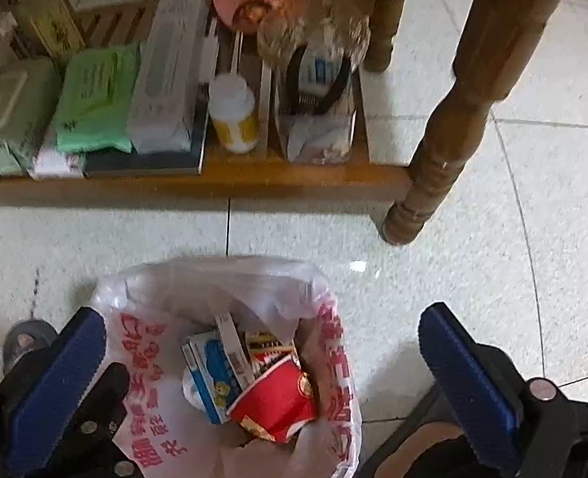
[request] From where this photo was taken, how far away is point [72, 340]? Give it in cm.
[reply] It's about 9.0 cm away.
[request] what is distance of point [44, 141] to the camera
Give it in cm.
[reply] It's roughly 42.9 cm from the lens.
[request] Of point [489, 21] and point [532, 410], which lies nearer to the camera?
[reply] It looks like point [532, 410] is nearer.
